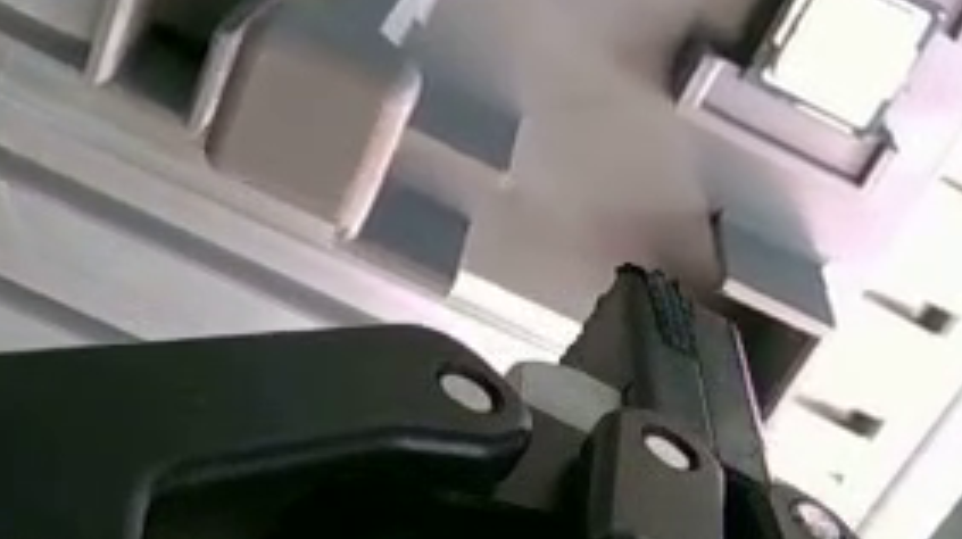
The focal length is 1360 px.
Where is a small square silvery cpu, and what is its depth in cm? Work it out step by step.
Position in the image: (844, 46)
Endpoints: (779, 14), (907, 78)
Size in the image = √((907 - 779)² + (78 - 14)²) = 143 px
Actual size ≈ 3.6 cm
Distance = focal length × actual size / size in the image = 1360 × 3.6 / 143 = 34.2 cm
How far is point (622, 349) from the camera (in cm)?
15.3
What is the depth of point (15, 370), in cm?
9.2
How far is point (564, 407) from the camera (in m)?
0.135
